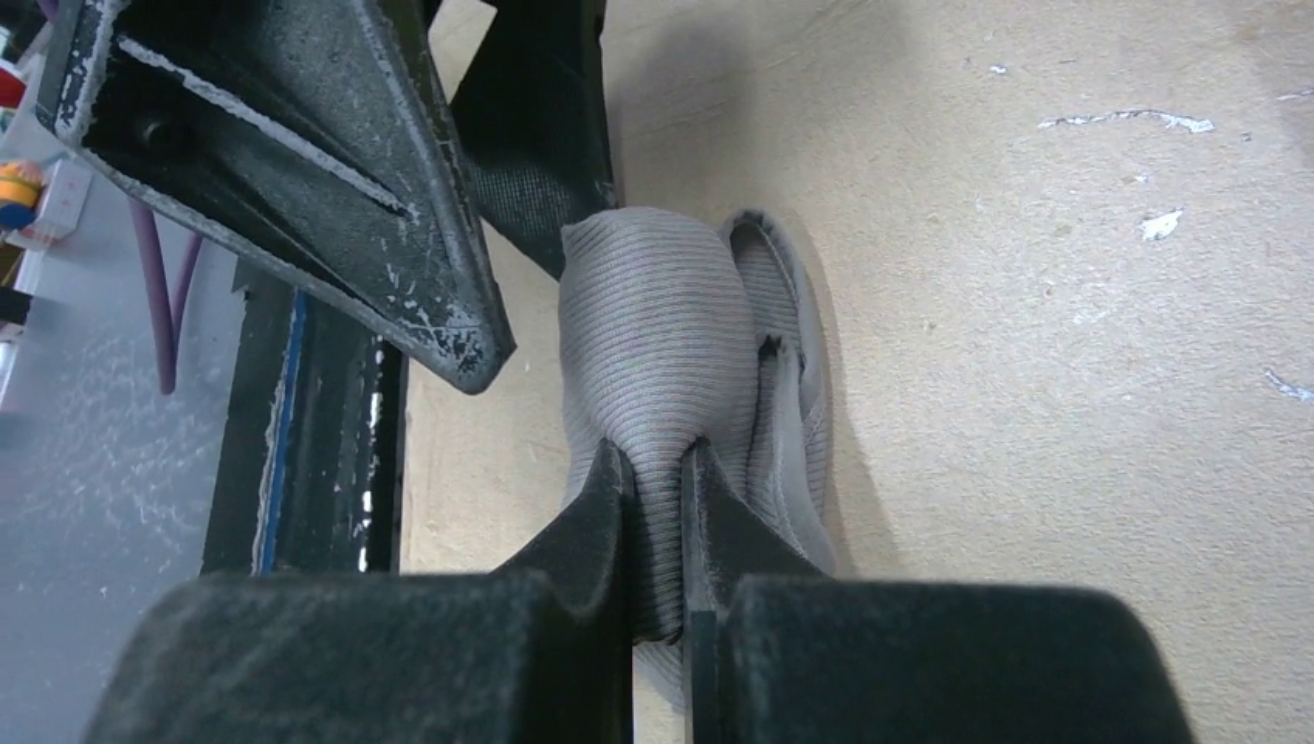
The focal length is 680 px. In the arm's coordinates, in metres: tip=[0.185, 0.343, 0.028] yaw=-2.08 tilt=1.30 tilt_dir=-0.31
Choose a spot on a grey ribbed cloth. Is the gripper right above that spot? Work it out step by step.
Grey ribbed cloth: at (691, 326)
Going straight down, the gripper lands at: (662, 451)
Error right in the image ≈ 0.016 m
Error up in the image ≈ 0.021 m
Image right, in the arm's axes = (cos(yaw), sin(yaw)) = (cos(-2.08), sin(-2.08)) = (-0.487, -0.873)
Image up, in the arm's axes = (-sin(yaw), cos(yaw)) = (0.873, -0.487)
Move = error right × image right + error up × image up = 0.016 × (-0.487, -0.873) + 0.021 × (0.873, -0.487) = (0.011, -0.024) m
New position = tip + move = (0.185, 0.343) + (0.011, -0.024) = (0.196, 0.319) m
Distance to move = √(0.011² + (-0.024)²) = 0.026 m
Lined up (within 0.02 m)? 0.026 ≥ 0.02, so no
